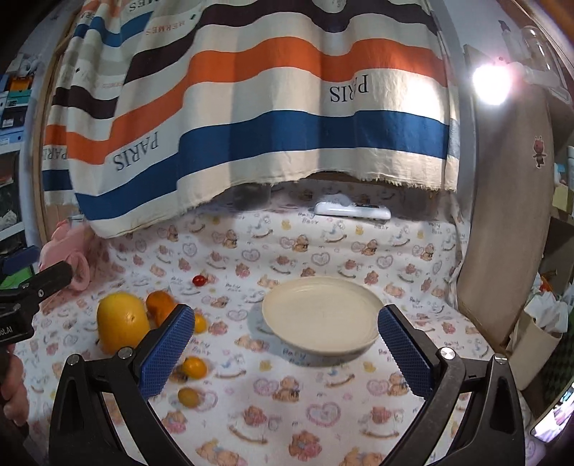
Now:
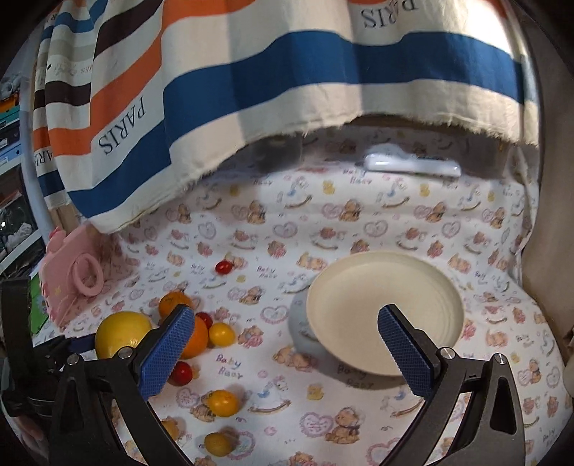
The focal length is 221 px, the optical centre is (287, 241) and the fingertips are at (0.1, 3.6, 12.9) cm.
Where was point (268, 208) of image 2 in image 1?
[239, 236]
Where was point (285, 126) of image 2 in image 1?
[259, 177]
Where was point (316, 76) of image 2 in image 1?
[285, 145]
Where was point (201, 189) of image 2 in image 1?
[190, 215]
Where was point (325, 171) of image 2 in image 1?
[285, 212]
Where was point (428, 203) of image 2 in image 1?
[362, 240]
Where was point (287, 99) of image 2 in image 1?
[263, 159]
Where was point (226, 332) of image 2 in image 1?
[199, 323]
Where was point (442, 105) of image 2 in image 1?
[373, 166]
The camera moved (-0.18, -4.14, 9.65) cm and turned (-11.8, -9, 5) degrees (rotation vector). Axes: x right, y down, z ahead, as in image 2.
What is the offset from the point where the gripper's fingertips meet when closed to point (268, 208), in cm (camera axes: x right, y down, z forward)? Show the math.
In image 1: (239, 236)
Lens distortion: small
Without the rotation = (239, 236) rotated by (11.8, 9, -5) degrees = (272, 193)
Shift in y = 193 − 208 = -15 px
Pixels from centre = 193 − 241 = -48 px
Depth = (focal length × move down − pixels from centre × move ahead) / shift = (221 × (-4.14) − (-48) × 9.65) / (-15) = (-914.94 − (-463.2)) / (-15) = -451.74 / (-15) = 30.1 cm
Right of the camera = (x − centre x) × depth / focal length = (268 − 287) × 30.1 / 221 = -2.6 cm
Down from the camera = (y − centre y) × depth / focal length = (208 − 241) × 30.1 / 221 = -4.5 cm
Offset = (right, down, depth) − fingertips = (-2.6, -4.5, 30.1) − (0.1, 3.6, 12.9) = (-2.7, -8.1, 17.2) cm
Would closing now pinch that exact spot? no
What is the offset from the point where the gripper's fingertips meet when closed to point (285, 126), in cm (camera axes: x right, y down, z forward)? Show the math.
In image 1: (259, 177)
Lens distortion: too large to triangulate
Depth ≈ 21.3 cm
Right of the camera ≈ -0.2 cm
Down from the camera ≈ -12.3 cm
Offset = (right, down, depth) − fingertips = (-0.2, -12.3, 21.3) − (0.1, 3.6, 12.9) = (-0.3, -15.9, 8.4) cm
Would closing now pinch that exact spot? no
